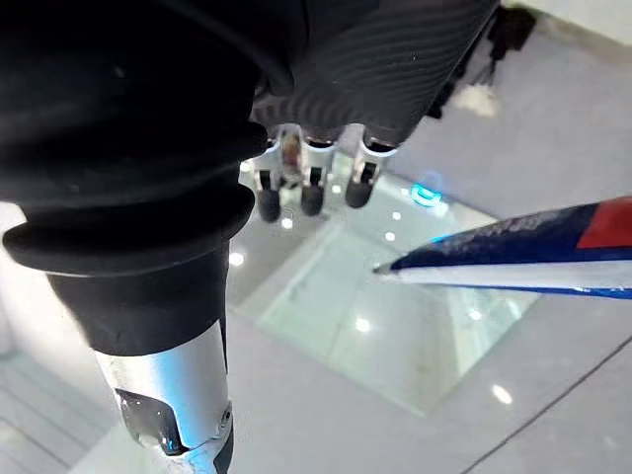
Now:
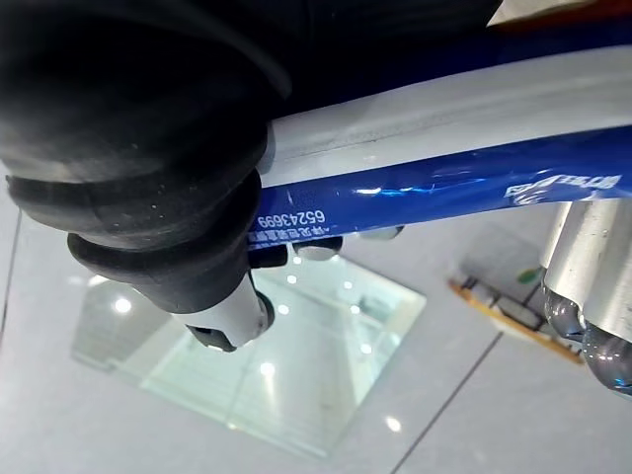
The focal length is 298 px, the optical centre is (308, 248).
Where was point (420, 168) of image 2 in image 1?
moved
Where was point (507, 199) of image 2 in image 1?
moved
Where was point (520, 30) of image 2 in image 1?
moved
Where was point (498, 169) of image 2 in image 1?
moved
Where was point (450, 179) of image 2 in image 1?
moved
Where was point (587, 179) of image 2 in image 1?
out of view
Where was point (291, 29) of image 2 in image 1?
on the gripper
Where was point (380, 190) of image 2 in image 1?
moved
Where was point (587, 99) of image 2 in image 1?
out of view
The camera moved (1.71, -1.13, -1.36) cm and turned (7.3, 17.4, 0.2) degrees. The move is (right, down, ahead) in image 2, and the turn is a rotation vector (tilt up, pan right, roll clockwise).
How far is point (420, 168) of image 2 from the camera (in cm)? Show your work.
Match in image 1: it moved, so can't triangulate
Estimated depth ≈ 7.3 cm
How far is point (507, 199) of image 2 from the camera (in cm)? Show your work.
Match in image 1: it moved, so can't triangulate
Estimated depth ≈ 7.7 cm
